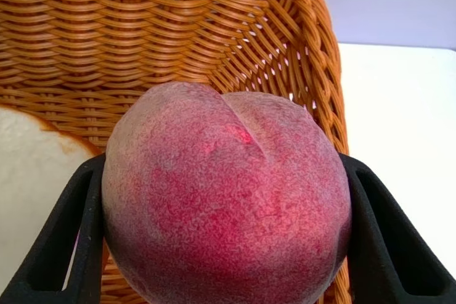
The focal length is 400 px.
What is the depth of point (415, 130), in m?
0.310
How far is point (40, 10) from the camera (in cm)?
18.5
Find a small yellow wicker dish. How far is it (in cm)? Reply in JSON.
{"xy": [45, 37], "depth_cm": 19.9}
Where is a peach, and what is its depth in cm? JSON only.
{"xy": [225, 194], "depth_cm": 8.6}
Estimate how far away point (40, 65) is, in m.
0.217
